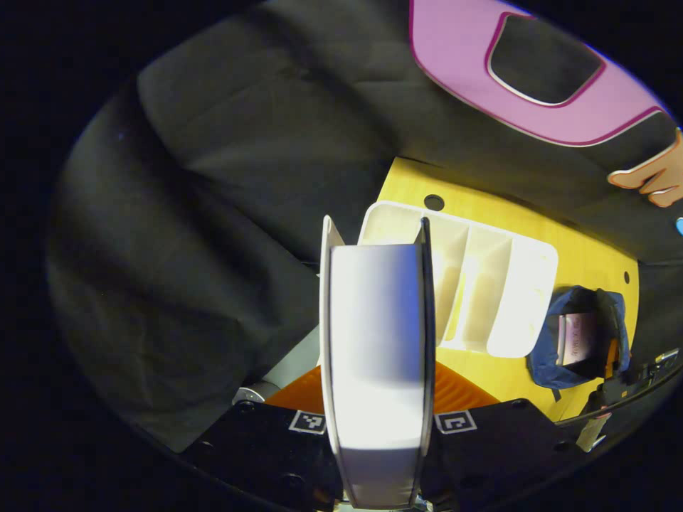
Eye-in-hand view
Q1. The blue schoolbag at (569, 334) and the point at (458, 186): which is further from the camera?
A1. The point at (458, 186) is the farther one.

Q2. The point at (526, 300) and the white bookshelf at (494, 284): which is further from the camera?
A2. The white bookshelf at (494, 284) is the farther one.

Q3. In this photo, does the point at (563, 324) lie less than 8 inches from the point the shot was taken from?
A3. No.

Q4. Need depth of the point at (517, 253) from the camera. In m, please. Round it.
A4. I'd estimate 0.30 meters.

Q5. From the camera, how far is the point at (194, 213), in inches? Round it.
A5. 15 inches, roughly.

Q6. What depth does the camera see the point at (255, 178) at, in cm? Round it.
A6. About 44 centimeters.

